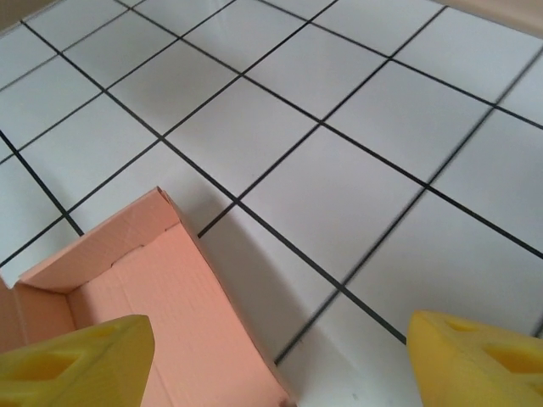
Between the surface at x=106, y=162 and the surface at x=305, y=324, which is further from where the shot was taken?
the surface at x=106, y=162
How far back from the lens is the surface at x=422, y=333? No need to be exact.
85 mm
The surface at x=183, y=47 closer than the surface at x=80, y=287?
nope
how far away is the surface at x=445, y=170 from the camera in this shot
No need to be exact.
249 mm
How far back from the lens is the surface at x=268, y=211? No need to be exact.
250 mm
